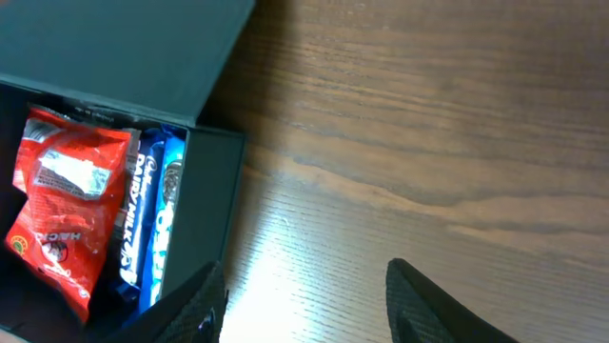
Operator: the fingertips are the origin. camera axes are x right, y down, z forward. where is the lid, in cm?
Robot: (-11.6, -11.2, 11.2)
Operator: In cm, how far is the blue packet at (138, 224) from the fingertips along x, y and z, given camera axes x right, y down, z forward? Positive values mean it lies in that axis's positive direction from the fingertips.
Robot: (-13.0, 0.8, 15.0)
